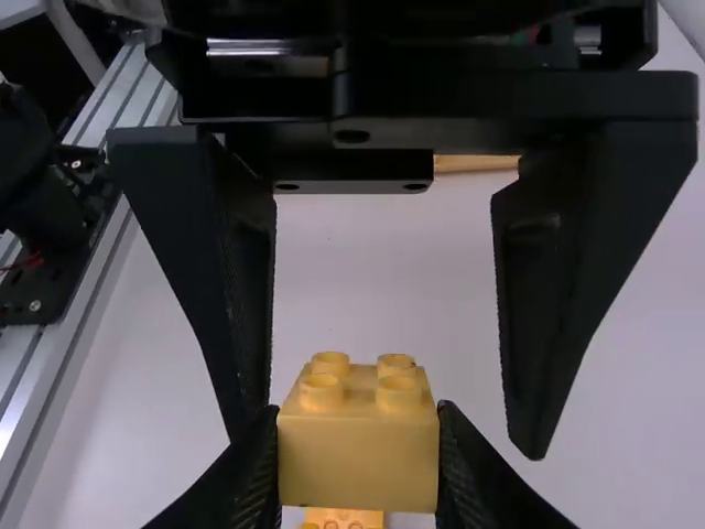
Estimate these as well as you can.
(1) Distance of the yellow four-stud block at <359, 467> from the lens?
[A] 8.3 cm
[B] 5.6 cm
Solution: A
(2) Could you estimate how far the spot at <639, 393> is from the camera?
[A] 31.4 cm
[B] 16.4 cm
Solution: A
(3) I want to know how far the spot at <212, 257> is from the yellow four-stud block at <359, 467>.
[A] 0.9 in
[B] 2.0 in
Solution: B
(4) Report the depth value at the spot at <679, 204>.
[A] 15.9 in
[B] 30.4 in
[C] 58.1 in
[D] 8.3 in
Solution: A
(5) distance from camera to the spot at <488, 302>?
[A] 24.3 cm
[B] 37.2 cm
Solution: B
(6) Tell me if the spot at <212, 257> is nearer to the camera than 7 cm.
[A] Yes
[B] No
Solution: B
